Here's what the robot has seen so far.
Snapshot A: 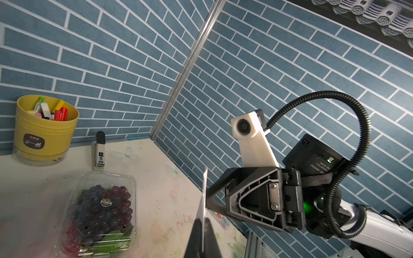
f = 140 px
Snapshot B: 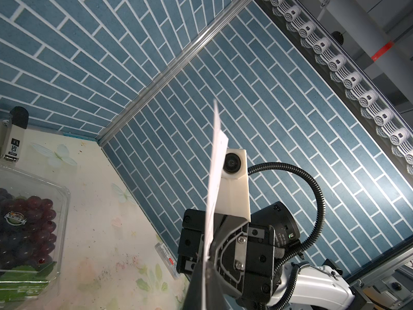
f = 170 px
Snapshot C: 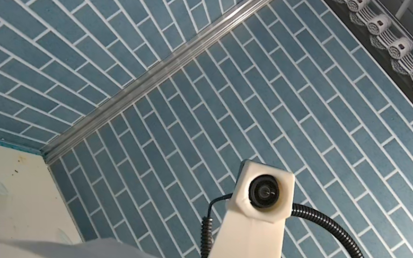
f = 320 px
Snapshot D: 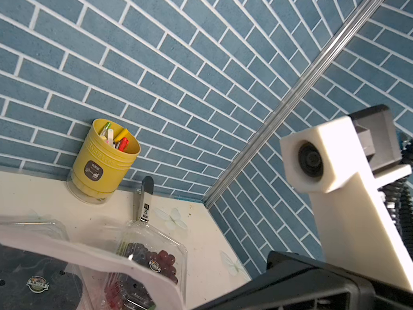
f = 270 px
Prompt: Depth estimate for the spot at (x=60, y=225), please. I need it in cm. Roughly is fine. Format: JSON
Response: {"value_cm": 50}

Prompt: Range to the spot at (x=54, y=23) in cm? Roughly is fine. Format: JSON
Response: {"value_cm": 45}

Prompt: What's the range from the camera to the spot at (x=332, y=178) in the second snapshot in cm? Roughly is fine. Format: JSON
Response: {"value_cm": 66}

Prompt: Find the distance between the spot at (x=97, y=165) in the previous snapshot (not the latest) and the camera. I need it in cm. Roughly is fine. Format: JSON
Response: {"value_cm": 88}

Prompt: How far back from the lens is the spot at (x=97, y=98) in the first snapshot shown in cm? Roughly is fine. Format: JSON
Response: {"value_cm": 52}

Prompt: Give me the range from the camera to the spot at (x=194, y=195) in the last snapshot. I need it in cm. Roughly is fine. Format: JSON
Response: {"value_cm": 100}

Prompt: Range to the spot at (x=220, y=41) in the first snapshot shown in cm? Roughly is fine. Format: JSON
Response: {"value_cm": 71}

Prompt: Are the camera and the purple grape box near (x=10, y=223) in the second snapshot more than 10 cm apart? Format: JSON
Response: {"value": true}

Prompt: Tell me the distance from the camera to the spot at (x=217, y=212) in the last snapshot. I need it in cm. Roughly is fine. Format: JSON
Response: {"value_cm": 101}

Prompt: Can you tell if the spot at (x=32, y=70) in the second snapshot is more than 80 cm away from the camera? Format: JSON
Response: {"value": false}

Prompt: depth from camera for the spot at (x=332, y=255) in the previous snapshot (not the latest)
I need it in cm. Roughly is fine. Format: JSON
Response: {"value_cm": 72}

